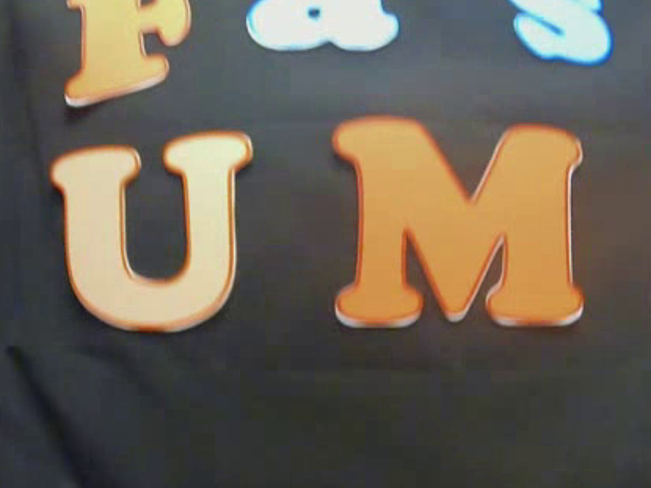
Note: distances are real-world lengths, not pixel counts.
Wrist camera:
How far are the spot at pixel (165, 99) and the spot at pixel (13, 324) from each other? A rough figure will do.
47 cm
In the actual world, the spot at pixel (440, 190) is how far from the spot at pixel (430, 201)? A rough figure will do.
2 cm
In this image, which is closer: the spot at pixel (352, 44) or the spot at pixel (13, 324)?
the spot at pixel (352, 44)
Looking at this photo, what's the depth of the spot at pixel (3, 25)? A rough figure will do.
67 cm
Distance from camera to the spot at pixel (430, 201): does it exceed 28 cm? Reply YES or NO.
YES
Depth to the spot at pixel (440, 190), please. A rough figure will do.
57 cm
So how far is the spot at pixel (3, 25) from the spot at pixel (151, 382)? A rough figure will do.
74 cm
At what distance from the camera does the spot at pixel (151, 382) appear? A rough figure will do.
63 cm
